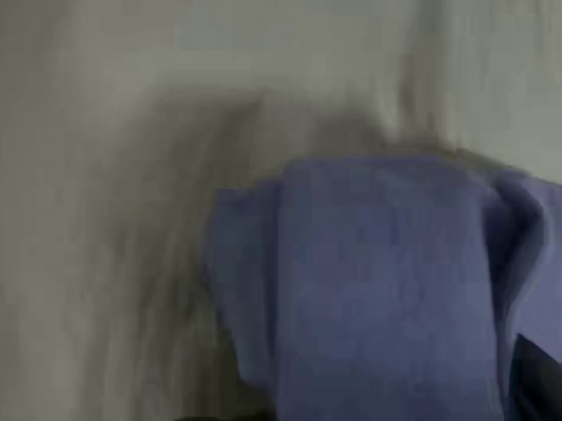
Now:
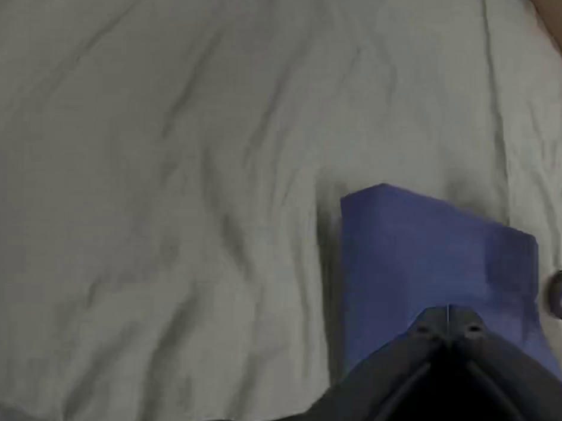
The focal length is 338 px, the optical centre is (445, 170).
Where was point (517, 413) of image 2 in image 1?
on the gripper
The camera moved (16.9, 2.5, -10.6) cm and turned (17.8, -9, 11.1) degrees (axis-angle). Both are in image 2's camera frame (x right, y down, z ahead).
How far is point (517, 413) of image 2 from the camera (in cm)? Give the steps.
Same point in image 1: it moves with the camera, so can't triangulate
Depth ≈ 5.9 cm
